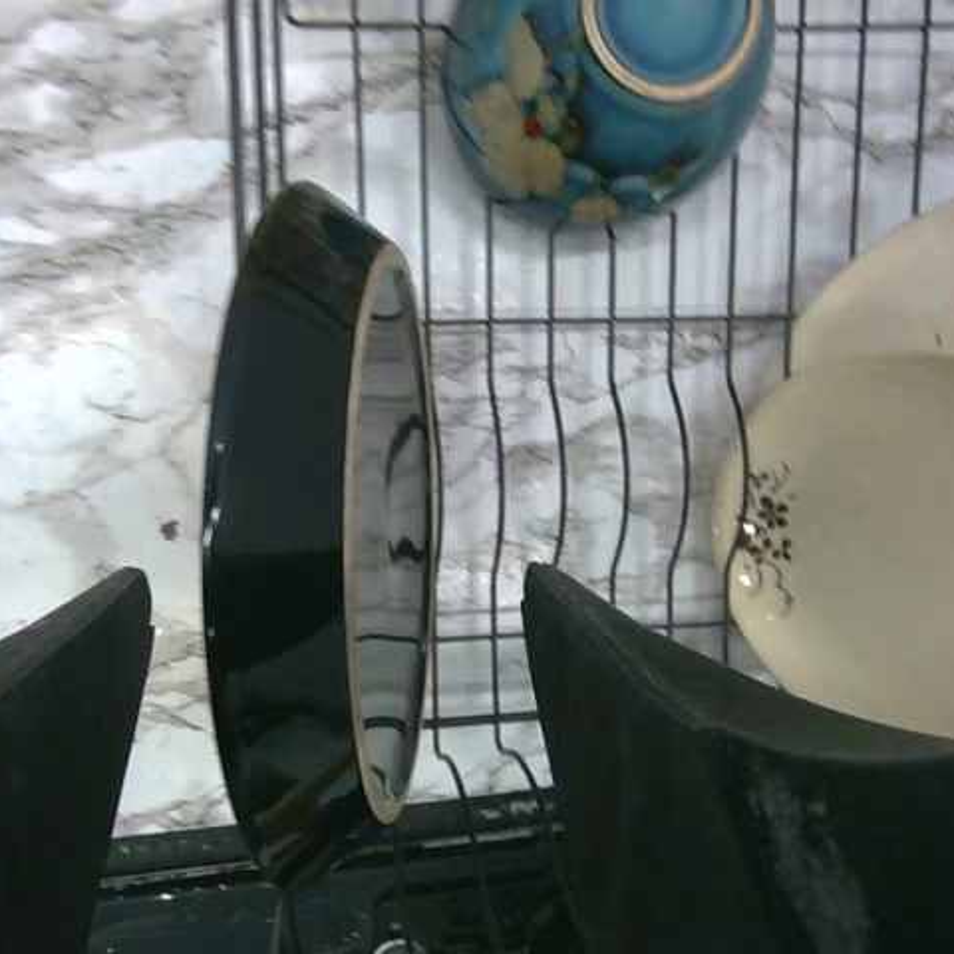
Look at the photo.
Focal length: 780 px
**Question:** Please estimate the fingertips' distance from the teal-blue bowl at pixel (611, 90). I need it in cm. Roughly is fine.
**Answer:** About 19 cm straight-line.

**Question:** I need the approach-axis distance from the fingertips to the cream floral plate at pixel (879, 557). I need it in cm. Roughly is fine.
**Answer:** Roughly 9 cm ahead of the tips.

**Question:** Which way is the cream floral plate at pixel (879, 557), left or right of the gripper jaws?
**Answer:** Confirmed: right.

